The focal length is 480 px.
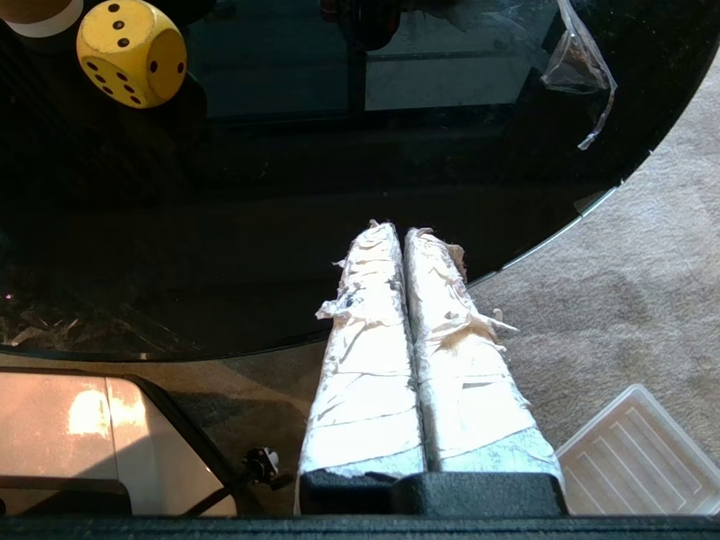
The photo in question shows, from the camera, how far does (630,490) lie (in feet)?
2.098

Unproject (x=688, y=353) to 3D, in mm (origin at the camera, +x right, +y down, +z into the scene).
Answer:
(481, 123, 703)

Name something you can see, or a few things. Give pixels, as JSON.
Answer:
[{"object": "ribbed see-through lid", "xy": [641, 454]}]

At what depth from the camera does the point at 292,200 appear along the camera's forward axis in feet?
1.029

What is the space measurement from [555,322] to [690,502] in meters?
0.289

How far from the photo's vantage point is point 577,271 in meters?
0.744

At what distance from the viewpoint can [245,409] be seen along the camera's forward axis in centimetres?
68.1

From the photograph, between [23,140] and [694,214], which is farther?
[694,214]

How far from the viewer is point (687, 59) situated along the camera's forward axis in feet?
1.172

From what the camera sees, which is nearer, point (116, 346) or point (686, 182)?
point (116, 346)

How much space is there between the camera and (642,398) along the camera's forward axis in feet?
2.235

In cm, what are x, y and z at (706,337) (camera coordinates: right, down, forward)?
(51.3, 10.0, 71.0)

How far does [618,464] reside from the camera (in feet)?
2.143

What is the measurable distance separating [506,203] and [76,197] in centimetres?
27.9

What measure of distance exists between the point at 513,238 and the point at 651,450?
21.11 inches

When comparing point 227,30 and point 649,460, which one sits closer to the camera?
point 227,30

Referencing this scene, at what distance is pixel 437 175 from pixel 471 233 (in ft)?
0.152

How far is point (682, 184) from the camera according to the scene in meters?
0.794
